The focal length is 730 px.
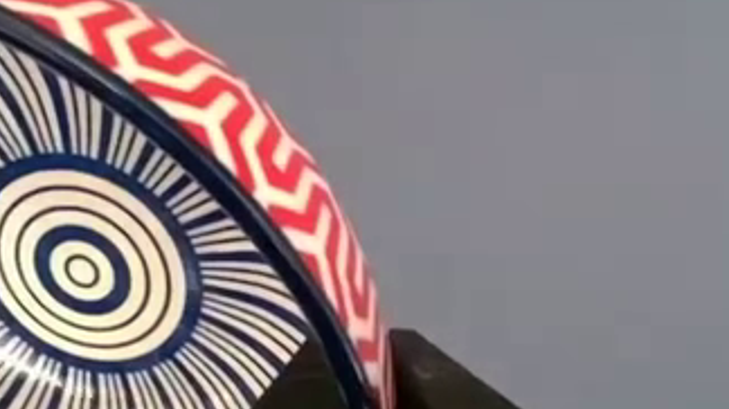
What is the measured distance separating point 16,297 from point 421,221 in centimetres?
13.8

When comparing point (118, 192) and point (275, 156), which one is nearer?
point (275, 156)

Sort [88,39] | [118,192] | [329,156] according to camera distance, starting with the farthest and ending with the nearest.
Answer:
1. [329,156]
2. [118,192]
3. [88,39]

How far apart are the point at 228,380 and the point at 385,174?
4.70 inches

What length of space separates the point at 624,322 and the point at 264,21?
15.6 centimetres

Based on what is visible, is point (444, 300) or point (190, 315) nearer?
point (190, 315)

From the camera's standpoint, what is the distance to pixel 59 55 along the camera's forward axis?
0.072 m

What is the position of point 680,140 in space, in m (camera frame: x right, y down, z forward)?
(0.105, -0.021, 0.254)

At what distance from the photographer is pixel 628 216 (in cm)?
25.2

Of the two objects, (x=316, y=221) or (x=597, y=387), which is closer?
(x=316, y=221)

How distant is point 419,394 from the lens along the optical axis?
0.082 metres

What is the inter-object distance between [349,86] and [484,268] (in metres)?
0.074

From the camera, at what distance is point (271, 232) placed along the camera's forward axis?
0.077 m

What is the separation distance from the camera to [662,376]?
0.841ft

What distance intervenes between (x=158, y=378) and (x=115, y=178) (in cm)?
4.1

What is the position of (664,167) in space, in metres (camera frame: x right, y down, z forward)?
(0.099, -0.012, 0.254)

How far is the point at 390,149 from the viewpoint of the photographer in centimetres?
23.8

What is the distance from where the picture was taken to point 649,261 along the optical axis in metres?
0.254

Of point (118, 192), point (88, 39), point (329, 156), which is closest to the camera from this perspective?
point (88, 39)

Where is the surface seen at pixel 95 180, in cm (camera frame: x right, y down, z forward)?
(-4.7, -0.4, 12.2)

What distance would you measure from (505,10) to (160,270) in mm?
159

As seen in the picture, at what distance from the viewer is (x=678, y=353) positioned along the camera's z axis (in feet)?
0.843

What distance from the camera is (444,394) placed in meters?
0.081
